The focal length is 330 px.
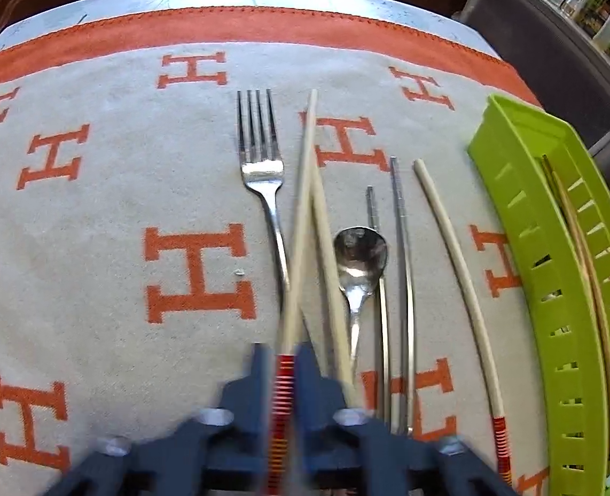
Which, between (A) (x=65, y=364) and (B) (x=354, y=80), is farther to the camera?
(B) (x=354, y=80)

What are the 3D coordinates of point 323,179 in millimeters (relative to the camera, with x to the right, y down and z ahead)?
(10, -36, 169)

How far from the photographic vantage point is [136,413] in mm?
106

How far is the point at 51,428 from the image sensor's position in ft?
0.30

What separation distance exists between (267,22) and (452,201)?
0.697ft

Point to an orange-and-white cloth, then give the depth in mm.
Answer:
(63, 284), 120 mm

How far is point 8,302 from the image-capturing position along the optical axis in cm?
10.9

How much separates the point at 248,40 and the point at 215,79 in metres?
0.06

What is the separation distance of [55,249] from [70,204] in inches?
1.01

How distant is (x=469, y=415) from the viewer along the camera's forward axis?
0.13m

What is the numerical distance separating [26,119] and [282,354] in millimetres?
230

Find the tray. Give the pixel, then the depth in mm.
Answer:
(544,241), 149 mm

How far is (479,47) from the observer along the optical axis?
0.33 meters

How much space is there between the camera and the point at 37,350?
10.5cm

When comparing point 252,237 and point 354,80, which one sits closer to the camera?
point 252,237

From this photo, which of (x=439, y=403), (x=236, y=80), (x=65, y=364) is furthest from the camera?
(x=236, y=80)

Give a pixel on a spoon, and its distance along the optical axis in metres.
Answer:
[360,257], 0.144 metres

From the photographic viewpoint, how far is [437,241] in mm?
168

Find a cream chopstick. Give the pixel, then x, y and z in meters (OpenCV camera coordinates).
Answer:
(301,209), at (-0.002, -0.018, 0.156)

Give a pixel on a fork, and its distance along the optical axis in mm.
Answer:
(261, 166), 165 mm

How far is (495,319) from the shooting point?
156mm

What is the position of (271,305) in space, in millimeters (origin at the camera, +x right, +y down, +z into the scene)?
(-14, 24, 136)
